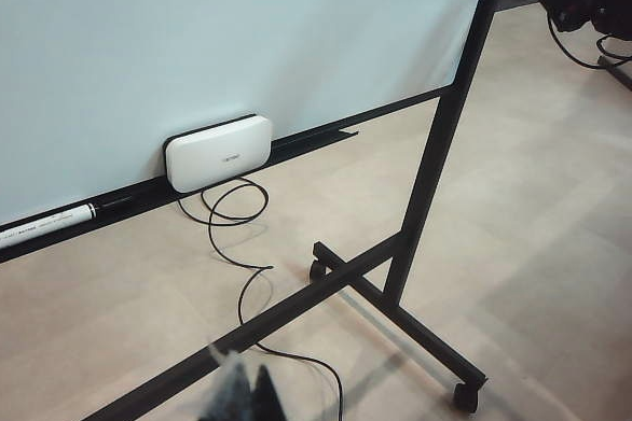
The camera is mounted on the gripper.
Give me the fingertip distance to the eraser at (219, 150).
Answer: 44.0 centimeters
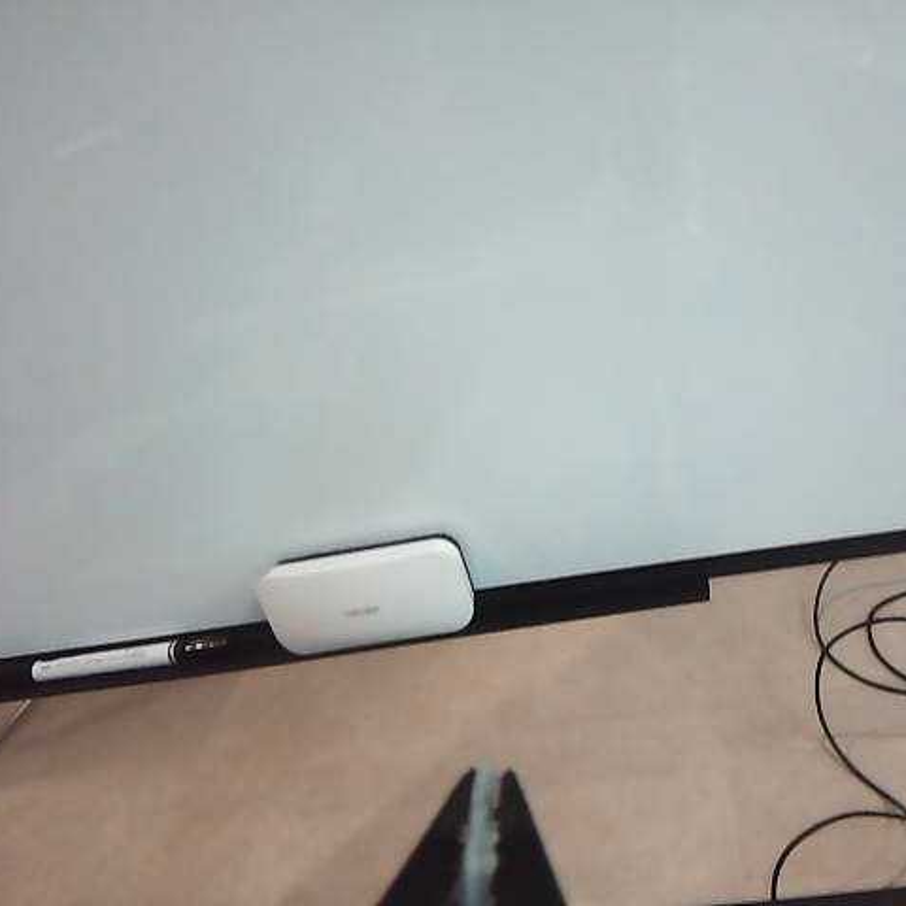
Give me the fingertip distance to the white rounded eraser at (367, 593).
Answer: 44.0 centimeters
